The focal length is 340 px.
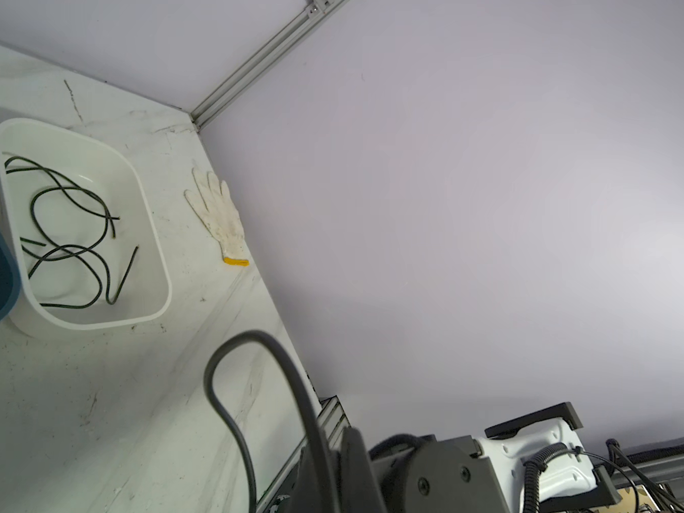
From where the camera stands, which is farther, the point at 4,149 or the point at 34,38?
the point at 34,38

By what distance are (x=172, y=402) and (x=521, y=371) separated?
2.073 feet

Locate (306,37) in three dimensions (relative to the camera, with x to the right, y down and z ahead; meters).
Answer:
(-0.077, -0.452, 0.755)

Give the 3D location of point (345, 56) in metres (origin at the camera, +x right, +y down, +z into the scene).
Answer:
(0.007, -0.401, 0.733)

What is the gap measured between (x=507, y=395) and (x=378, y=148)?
54.7cm

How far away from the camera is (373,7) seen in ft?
2.303

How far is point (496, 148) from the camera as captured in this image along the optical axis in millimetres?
656

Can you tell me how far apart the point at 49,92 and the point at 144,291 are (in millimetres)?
315

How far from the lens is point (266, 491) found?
541mm

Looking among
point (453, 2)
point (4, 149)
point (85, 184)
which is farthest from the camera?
point (453, 2)

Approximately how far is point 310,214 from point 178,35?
0.407 meters

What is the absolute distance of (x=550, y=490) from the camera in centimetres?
30.8

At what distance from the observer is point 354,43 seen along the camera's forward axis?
0.723 metres

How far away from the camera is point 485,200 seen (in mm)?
674

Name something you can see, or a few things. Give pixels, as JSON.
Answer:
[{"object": "black cable", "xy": [251, 337]}]

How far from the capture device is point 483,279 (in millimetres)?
692

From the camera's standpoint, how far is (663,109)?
1.864 feet

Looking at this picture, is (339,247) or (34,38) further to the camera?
(339,247)
